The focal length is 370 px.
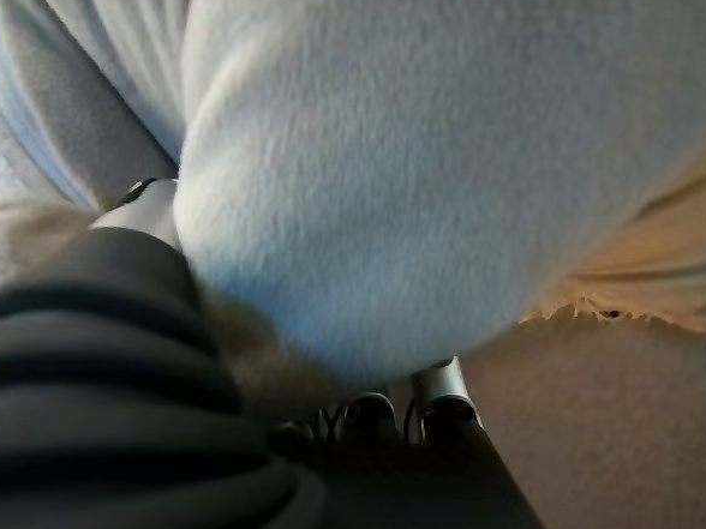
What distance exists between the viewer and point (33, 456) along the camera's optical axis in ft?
0.132

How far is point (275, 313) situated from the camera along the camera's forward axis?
0.070m

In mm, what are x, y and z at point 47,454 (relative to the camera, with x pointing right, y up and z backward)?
(-34, -21, -41)

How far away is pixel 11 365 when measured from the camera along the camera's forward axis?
4.3cm

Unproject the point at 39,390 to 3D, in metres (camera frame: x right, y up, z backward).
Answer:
(-0.038, -0.015, -0.044)

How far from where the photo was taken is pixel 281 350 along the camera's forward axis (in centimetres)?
7.3

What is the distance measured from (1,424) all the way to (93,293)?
0.056ft

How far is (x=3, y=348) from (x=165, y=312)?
18mm

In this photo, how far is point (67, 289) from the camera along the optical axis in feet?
0.159

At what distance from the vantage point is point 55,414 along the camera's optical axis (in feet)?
0.140

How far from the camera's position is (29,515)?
0.039 m

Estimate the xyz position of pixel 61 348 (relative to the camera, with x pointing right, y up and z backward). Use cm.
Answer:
(-3.6, -1.0, -4.5)

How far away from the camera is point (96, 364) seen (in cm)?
4.7

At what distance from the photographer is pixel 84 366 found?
4.6 centimetres
